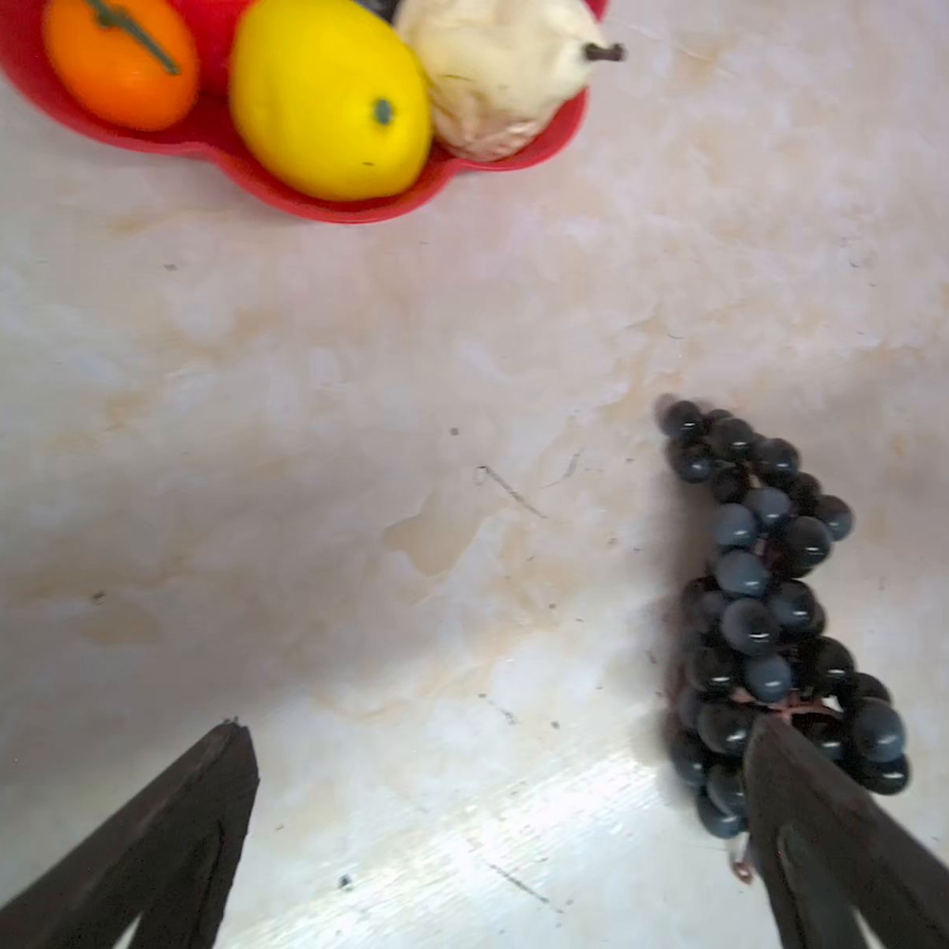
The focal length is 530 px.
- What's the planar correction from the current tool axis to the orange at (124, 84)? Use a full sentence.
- Depth aside, aligning with the orange at (124, 84) needs a move of 121 millimetres left and 111 millimetres up.
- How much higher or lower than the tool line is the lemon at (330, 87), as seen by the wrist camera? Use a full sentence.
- According to the wrist camera, the lemon at (330, 87) sits relative to the claw's center line at 109 millimetres up.
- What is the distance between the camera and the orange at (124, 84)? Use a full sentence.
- In camera coordinates, the orange at (124, 84) has a depth of 174 millimetres.
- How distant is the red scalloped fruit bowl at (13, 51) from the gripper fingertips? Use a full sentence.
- The separation between the fingertips and the red scalloped fruit bowl at (13, 51) measures 239 millimetres.
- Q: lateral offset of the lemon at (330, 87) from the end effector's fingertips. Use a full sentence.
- For the fingers to line up with the lemon at (330, 87), the hand should shift 51 millimetres left.
